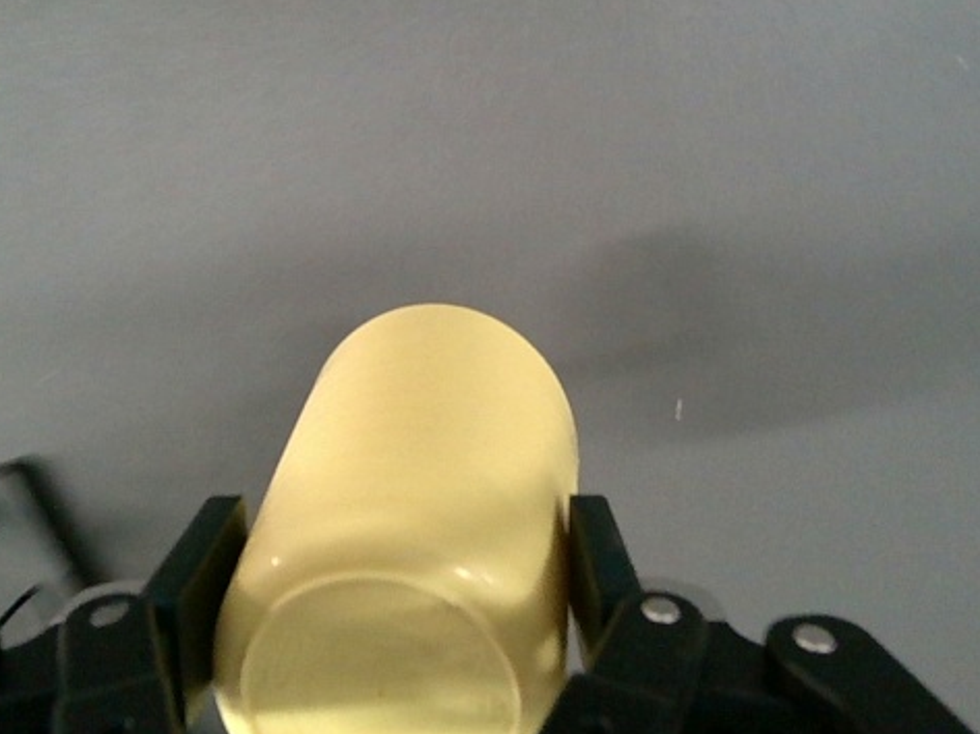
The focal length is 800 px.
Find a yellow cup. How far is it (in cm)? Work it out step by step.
Location: (419, 486)
Endpoints: (256, 521), (562, 545)
Size in pixels = sqrt((562 - 256)**2 + (545 - 521)**2) = 307 px
True size ~ 5.3 cm
Depth = focal length * true size / size in pixels = 800 * 5.3 / 307 = 13.8 cm
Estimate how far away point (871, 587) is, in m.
0.316
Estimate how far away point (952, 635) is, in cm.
31.8
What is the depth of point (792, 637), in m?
0.105
